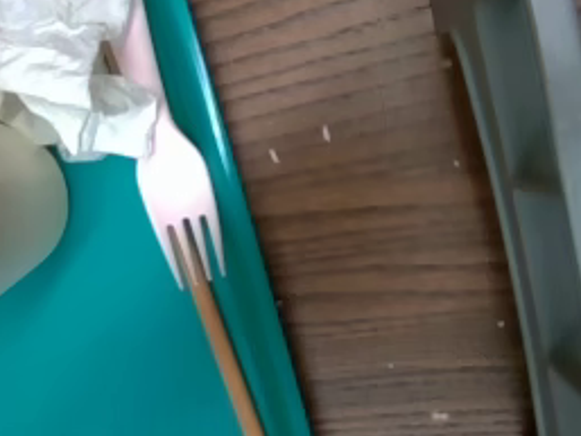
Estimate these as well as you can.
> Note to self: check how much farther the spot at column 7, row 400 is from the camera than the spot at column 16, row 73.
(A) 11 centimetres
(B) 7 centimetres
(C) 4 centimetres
(B) 7 centimetres
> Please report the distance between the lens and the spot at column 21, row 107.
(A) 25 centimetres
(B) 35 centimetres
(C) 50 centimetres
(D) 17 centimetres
(A) 25 centimetres
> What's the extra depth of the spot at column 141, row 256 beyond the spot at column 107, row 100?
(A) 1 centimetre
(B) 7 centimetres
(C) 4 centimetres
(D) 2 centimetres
(C) 4 centimetres
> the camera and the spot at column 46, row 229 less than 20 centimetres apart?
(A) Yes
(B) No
(B) No
